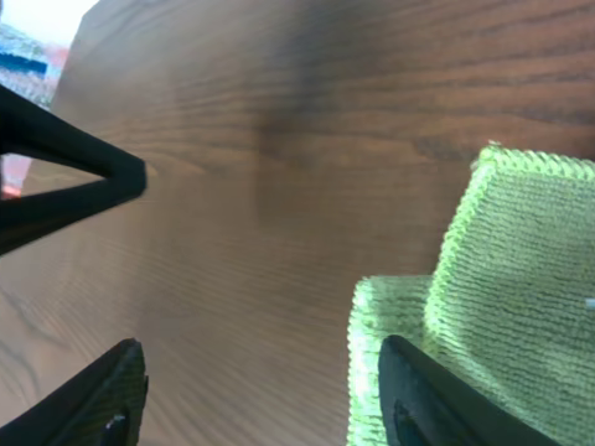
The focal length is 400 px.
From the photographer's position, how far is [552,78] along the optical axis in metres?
0.164

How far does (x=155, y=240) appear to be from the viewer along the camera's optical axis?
328 mm

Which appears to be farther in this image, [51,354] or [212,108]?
[51,354]

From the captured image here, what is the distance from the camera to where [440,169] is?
18.3 cm

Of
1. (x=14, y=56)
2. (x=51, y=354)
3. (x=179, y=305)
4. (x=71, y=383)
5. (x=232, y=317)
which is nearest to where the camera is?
(x=71, y=383)

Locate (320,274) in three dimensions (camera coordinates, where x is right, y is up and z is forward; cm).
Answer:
(1.1, -2.6, 20.9)

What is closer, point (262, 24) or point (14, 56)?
point (262, 24)

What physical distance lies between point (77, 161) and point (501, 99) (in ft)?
0.584

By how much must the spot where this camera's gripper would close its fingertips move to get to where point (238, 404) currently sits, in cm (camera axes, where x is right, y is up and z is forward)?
(-2.3, -6.7, 12.7)

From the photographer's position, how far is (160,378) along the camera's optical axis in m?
0.274

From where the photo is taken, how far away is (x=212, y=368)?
242 mm

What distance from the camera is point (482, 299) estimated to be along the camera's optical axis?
0.123 meters

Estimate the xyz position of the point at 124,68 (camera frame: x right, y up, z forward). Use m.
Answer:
(-0.224, 0.200, 0.497)

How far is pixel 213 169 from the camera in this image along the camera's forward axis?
0.298m

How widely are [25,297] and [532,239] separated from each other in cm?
60.7

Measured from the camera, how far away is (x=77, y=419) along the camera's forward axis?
0.208 feet

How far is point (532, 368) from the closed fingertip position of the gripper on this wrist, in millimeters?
80

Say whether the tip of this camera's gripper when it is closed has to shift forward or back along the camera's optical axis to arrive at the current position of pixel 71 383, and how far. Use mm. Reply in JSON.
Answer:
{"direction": "back", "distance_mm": 24}

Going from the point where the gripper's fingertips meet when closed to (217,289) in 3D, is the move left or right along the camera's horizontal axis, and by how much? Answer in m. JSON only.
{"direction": "left", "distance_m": 0.042}

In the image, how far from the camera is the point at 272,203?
247 mm

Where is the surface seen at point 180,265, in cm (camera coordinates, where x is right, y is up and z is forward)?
(-8.8, -3.2, 29.5)

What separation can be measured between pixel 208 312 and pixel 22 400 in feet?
1.139

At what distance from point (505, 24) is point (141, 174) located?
0.171 meters

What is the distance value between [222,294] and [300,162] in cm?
9.6

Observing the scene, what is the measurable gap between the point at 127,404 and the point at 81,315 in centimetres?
35.8

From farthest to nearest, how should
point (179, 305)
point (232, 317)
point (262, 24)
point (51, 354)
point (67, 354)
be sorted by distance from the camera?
point (51, 354)
point (67, 354)
point (262, 24)
point (179, 305)
point (232, 317)

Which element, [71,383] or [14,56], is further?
[14,56]
